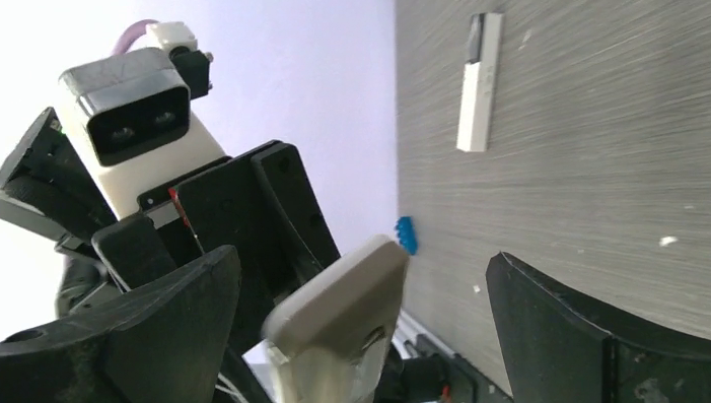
For the log: distance between the spot at pixel (256, 131) and the spot at pixel (136, 166)?
(A) 31.5 cm
(B) 14.8 cm
(C) 67.0 cm
(D) 7.0 cm
(C)
How far back from the lens is the spot at pixel (611, 84)?
(A) 54.4 cm
(B) 92.1 cm
(C) 156.0 cm
(D) 32.1 cm
(D)
What's the z-distance of the spot at pixel (346, 199) from the camera?
(A) 90.5 cm
(B) 57.9 cm
(A)
Distance of the spot at pixel (346, 199) relative to the spot at pixel (173, 120)?
(A) 70.8 cm
(B) 41.8 cm
(A)
camera-to-spot at pixel (343, 119) minus camera-to-spot at pixel (173, 120)?
(A) 69.2 cm
(B) 37.9 cm
(A)
Check if the spot at pixel (136, 166) is closer to camera than the spot at pixel (706, 56).
(A) Yes
(B) No
(A)
